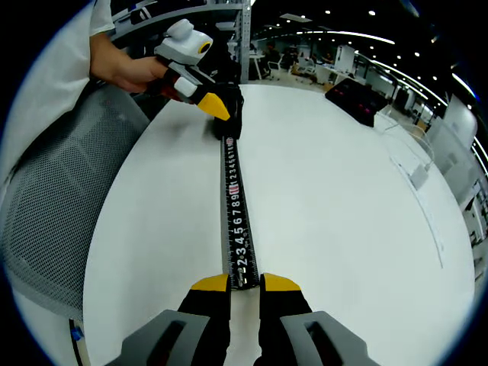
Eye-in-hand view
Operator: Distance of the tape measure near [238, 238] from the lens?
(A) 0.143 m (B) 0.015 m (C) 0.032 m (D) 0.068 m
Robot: A
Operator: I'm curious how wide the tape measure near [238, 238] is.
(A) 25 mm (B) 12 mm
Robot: A
